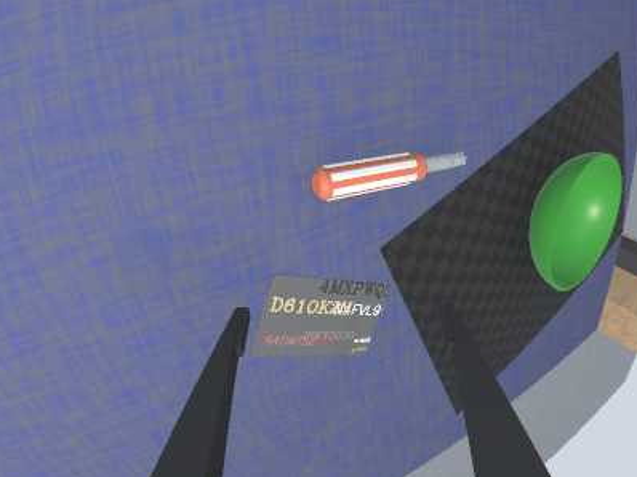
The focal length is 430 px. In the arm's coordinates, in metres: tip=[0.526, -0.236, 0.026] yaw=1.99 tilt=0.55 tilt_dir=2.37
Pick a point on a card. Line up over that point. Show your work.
Card: pixel (317, 316)
Where the gripper would land: (261, 226)
Offset right in the image ≈ 0.029 m
Offset up in the image ≈ -0.065 m
Image right, in the arm's axes = (cos(yaw), sin(yaw)) = (cos(1.99), sin(1.99)) = (-0.407, 0.913)
Image up, in the arm's axes = (-sin(yaw), cos(yaw)) = (-0.913, -0.407)
Move = offset right × image right + offset up × image up = 0.029 × (-0.407, 0.913) + (-0.065) × (-0.913, -0.407) = (0.048, 0.053) m
Goal = tip + move = (0.526, -0.236) + (0.048, 0.053) = (0.574, -0.183) m
Length of the move = √(0.048² + 0.053²) = 0.072 m
Lined up to begin with (within 0.02 m)? 0.072 ≥ 0.02, so no
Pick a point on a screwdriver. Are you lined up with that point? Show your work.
Screwdriver: pixel (378, 173)
Where the gripper would land: (261, 226)
Offset right in the image ≈ 0.060 m
Offset up in the image ≈ 0.022 m
Image right, in the arm's axes = (cos(yaw), sin(yaw)) = (cos(1.99), sin(1.99)) = (-0.407, 0.913)
Image up, in the arm's axes = (-sin(yaw), cos(yaw)) = (-0.913, -0.407)
Move = offset right × image right + offset up × image up = 0.060 × (-0.407, 0.913) + 0.022 × (-0.913, -0.407) = (-0.045, 0.046) m
Goal = tip + move = (0.526, -0.236) + (-0.045, 0.046) = (0.481, -0.190) m
Length of the move = √((-0.045)² + 0.046²) = 0.064 m
Lined up (within 0.02 m)? 0.064 ≥ 0.02, so no
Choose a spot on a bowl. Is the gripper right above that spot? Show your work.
Bowl: pixel (578, 218)
Where the gripper would land: (261, 226)
Offset right in the image ≈ 0.299 m
Offset up in the image ≈ -0.060 m
Image right, in the arm's axes = (cos(yaw), sin(yaw)) = (cos(1.99), sin(1.99)) = (-0.407, 0.913)
Image up, in the arm's axes = (-sin(yaw), cos(yaw)) = (-0.913, -0.407)
Move = offset right × image right + offset up × image up = 0.299 × (-0.407, 0.913) + (-0.060) × (-0.913, -0.407) = (-0.067, 0.297) m
Goal = tip + move = (0.526, -0.236) + (-0.067, 0.297) = (0.459, 0.061) m
Length of the move = √((-0.067)² + 0.297²) = 0.304 m
Lined up (within 0.02 m)? 0.304 ≥ 0.02, so no
